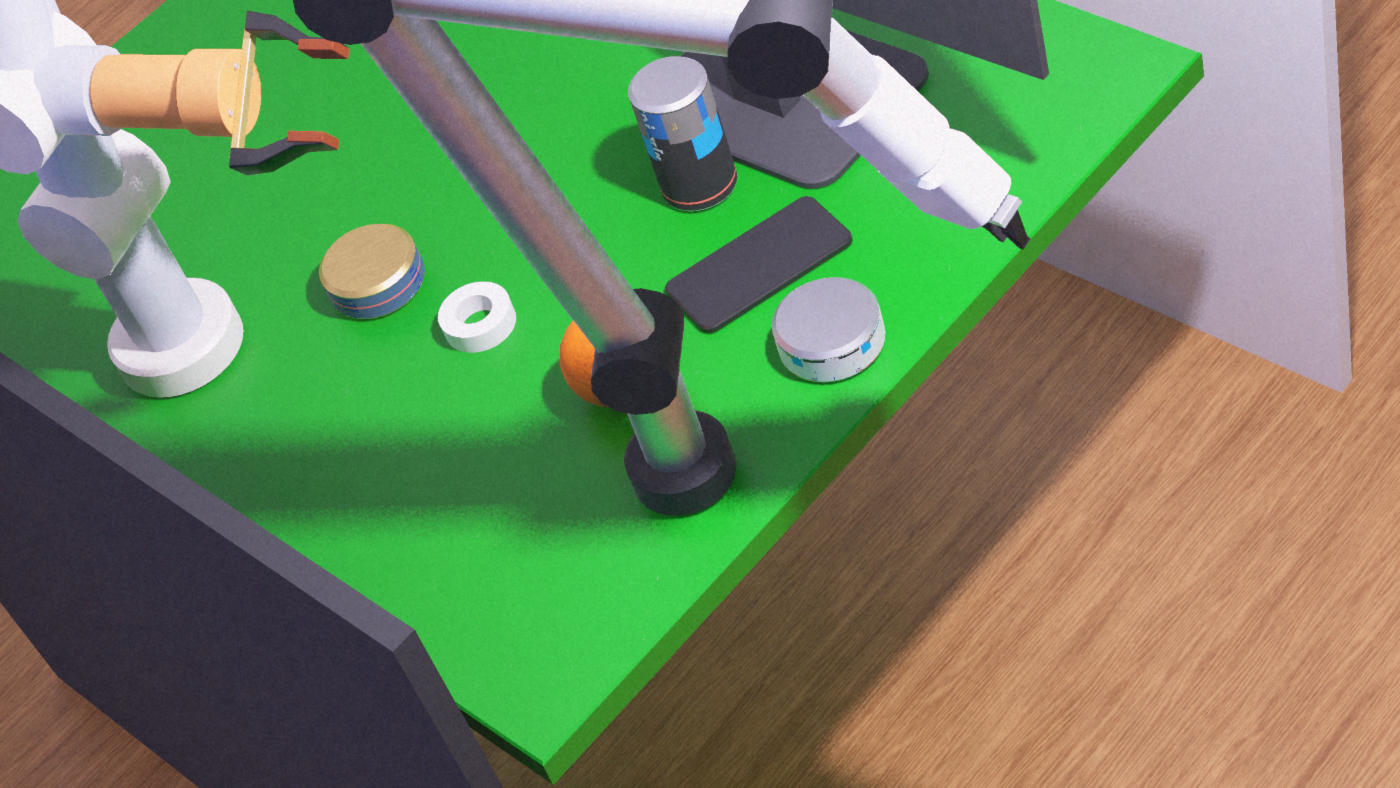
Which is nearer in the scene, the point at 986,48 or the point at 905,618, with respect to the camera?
the point at 986,48

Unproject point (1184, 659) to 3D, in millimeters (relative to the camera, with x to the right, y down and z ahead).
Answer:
(472, 259, 2338)

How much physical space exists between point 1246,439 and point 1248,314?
133mm

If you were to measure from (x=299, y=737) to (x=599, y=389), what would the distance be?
430 millimetres

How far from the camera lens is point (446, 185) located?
211.1 cm

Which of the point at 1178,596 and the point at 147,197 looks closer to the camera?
the point at 147,197

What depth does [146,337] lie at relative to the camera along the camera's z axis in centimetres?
199.2

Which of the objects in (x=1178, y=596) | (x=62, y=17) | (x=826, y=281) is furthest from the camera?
(x=1178, y=596)

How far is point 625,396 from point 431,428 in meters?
0.270

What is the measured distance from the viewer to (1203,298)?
8.376ft

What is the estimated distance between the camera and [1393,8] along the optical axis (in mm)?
2850

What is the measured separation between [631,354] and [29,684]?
125.1 centimetres

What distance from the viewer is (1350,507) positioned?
2408mm

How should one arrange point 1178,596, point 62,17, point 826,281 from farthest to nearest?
point 1178,596 → point 826,281 → point 62,17

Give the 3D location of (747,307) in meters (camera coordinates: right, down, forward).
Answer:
(0.038, -0.069, 1.923)

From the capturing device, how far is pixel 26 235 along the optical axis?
1.907 meters

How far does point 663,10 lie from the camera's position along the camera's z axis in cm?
143.8

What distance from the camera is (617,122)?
6.929 feet

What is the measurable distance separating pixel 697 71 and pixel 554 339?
0.246 m

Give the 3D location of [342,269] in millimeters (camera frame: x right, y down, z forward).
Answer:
(-301, -105, 2019)

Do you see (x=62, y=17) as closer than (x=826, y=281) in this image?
Yes

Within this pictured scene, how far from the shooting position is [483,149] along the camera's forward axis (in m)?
1.550

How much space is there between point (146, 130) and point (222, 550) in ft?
2.460
